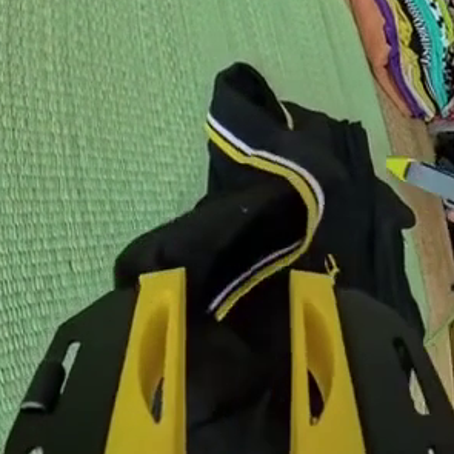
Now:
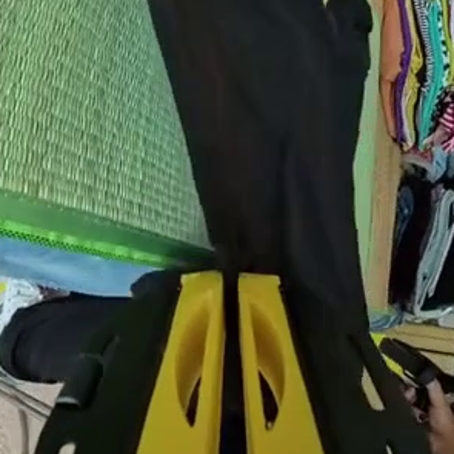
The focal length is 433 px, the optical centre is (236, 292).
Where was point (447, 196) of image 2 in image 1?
out of view
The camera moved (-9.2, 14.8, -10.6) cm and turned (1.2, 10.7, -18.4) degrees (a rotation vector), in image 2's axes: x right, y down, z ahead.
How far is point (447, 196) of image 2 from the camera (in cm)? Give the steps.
In image 1: out of view, so can't triangulate
Depth by eye ≈ 119.5 cm
